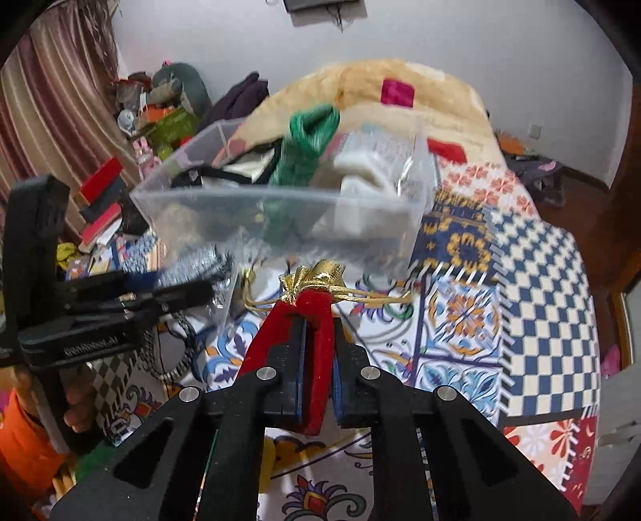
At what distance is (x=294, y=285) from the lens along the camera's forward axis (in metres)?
0.136

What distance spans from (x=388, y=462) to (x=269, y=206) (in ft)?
0.468

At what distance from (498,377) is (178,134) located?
1814 mm

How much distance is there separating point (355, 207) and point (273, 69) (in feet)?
5.214

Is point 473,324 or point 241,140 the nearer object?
point 473,324

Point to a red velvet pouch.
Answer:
[317, 345]

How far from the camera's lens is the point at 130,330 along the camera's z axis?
3.91 inches

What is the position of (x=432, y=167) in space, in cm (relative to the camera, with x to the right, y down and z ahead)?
(18.9, -15.6, 33.9)

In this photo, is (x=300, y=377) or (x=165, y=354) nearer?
(x=300, y=377)

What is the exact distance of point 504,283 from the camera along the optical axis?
0.511ft

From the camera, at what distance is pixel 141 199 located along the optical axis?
0.186m

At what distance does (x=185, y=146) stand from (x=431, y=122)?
1.657ft

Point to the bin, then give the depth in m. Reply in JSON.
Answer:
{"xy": [281, 217], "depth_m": 0.156}

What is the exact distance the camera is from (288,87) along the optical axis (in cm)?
62.8

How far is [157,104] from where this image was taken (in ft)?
4.030

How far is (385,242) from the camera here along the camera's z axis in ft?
0.484

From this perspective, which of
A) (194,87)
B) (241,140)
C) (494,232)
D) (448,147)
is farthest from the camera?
(194,87)

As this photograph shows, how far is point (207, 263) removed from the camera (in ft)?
0.560

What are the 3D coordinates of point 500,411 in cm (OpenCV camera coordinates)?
(11.9, 9.2, 10.2)
